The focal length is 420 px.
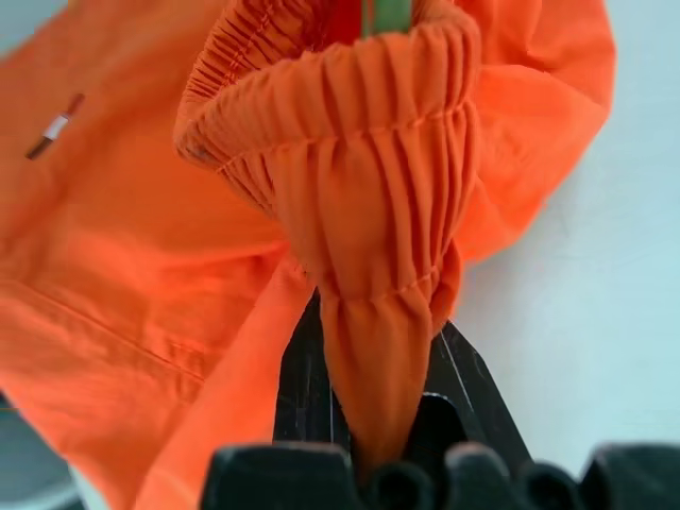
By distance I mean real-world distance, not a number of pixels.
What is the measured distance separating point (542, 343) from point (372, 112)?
6.68 inches

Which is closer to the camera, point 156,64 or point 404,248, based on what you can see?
point 404,248

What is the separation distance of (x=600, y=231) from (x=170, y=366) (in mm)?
197

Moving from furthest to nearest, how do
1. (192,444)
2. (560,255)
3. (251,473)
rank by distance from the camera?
(560,255), (192,444), (251,473)

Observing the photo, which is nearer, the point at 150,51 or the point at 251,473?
the point at 251,473

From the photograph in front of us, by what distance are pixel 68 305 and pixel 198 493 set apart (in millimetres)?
85

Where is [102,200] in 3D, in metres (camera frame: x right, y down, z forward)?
(-0.088, -0.020, 0.157)

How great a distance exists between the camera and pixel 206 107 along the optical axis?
0.071m

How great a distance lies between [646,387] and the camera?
0.615 ft

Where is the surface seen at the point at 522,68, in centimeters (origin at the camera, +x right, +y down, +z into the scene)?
(4.8, -4.7, 10.6)

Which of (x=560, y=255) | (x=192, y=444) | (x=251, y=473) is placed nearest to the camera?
(x=251, y=473)

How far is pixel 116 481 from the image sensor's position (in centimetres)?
15.6

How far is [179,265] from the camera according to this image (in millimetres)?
143

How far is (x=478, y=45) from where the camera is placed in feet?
0.199

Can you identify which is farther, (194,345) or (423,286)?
(194,345)

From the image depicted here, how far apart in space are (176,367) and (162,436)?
0.092 ft

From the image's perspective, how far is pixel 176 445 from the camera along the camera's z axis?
5.77 inches

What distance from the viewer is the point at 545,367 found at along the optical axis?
0.187 metres

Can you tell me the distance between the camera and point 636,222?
0.198m

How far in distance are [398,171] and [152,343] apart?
5.03 inches

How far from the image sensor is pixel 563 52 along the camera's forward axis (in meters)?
0.114

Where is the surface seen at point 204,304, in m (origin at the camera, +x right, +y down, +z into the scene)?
(-0.045, 0.018, 0.145)

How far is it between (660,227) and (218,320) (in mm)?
206
